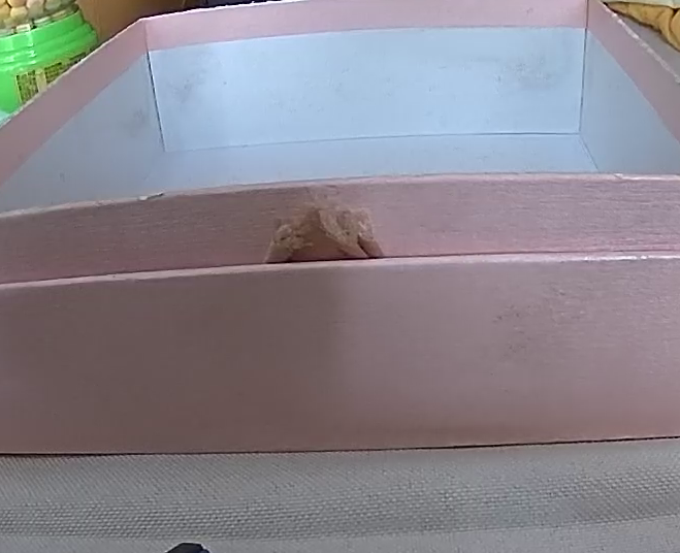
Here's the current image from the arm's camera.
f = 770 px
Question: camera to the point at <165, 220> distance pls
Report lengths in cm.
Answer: Estimated at 14.2 cm.

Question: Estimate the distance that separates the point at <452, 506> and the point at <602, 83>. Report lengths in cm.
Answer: Around 19.5 cm.

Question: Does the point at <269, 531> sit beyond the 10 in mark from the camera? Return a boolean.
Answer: false

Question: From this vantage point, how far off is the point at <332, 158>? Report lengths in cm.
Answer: The camera is 32.9 cm from the point at <332, 158>.

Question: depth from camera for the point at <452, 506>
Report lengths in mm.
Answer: It's 161 mm away.

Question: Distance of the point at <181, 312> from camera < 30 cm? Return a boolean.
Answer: true

